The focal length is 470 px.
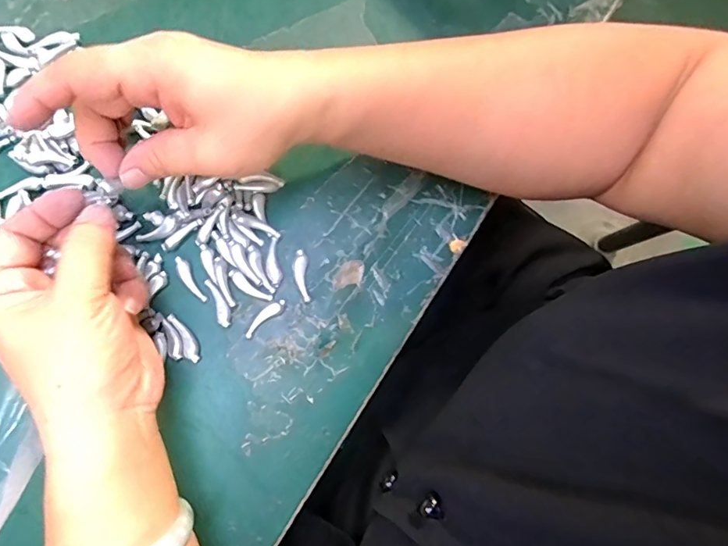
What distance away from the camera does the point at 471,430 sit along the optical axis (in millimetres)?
220

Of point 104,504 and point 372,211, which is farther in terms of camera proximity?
point 372,211

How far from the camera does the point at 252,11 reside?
30.9cm

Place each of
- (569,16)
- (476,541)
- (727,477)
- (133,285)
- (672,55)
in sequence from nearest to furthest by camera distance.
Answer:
(727,477)
(476,541)
(133,285)
(672,55)
(569,16)

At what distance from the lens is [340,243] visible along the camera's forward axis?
288 mm

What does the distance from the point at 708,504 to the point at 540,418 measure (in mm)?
57

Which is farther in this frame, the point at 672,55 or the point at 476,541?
the point at 672,55

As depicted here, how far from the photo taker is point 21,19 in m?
0.288

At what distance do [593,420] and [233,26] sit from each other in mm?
300

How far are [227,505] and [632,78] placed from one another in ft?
1.000

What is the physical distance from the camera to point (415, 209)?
30.1 centimetres

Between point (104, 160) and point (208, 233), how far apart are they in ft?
0.231

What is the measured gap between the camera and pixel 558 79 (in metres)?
0.252

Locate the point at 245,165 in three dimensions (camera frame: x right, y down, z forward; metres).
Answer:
(-0.057, -0.051, 0.219)

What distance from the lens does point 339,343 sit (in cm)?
27.7

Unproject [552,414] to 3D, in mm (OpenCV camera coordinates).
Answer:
(74, 57, 201)

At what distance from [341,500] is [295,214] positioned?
20.8 centimetres

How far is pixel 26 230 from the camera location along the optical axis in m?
0.207

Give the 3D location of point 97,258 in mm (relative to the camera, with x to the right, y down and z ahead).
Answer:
(-120, -7, 198)

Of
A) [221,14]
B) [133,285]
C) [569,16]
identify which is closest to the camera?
[133,285]

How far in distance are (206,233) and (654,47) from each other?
0.831 feet

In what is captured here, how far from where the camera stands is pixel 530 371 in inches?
8.69

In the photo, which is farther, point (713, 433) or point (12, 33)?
point (12, 33)
